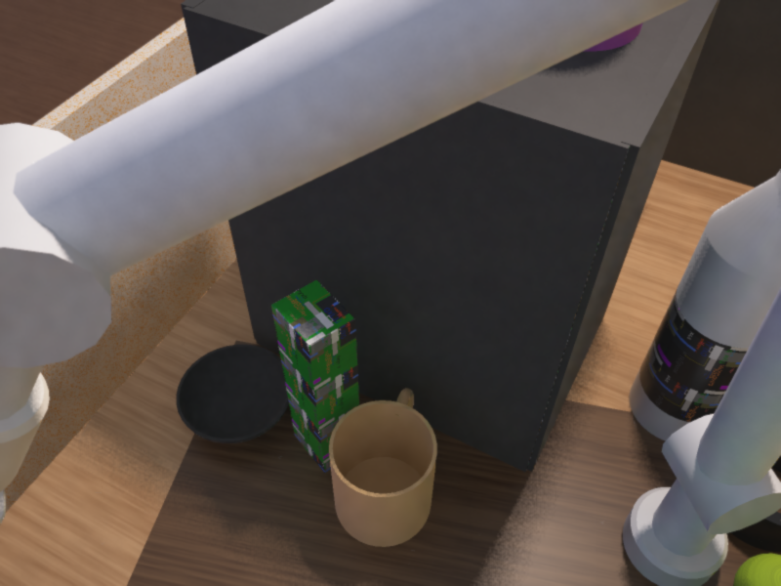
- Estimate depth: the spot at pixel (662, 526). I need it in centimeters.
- 58.4 cm
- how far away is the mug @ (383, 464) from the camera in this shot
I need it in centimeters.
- 67.4 cm
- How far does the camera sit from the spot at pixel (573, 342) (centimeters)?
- 52.4 cm
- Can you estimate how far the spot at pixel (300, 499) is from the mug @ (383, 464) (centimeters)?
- 8.2 cm
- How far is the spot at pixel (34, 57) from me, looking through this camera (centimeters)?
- 244.5 cm
